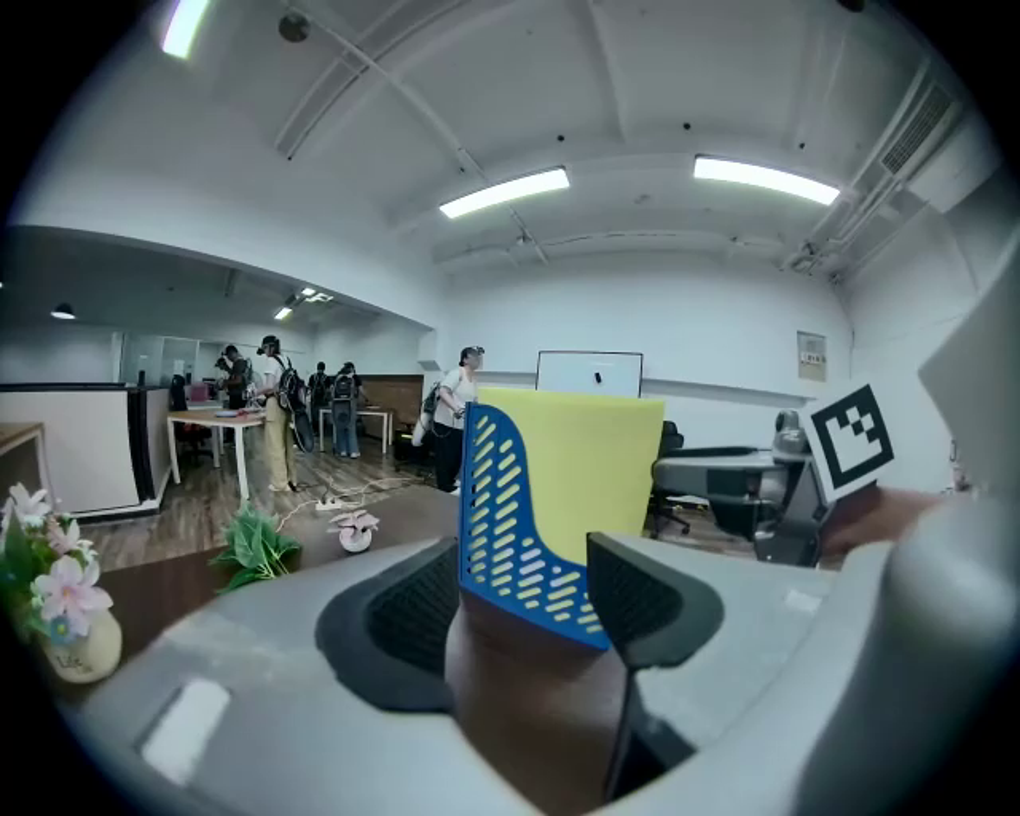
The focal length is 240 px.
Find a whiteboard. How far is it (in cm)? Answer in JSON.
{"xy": [568, 372], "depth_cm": 267.4}
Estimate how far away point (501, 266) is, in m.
3.166
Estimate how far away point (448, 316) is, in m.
3.569
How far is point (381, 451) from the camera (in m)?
3.837
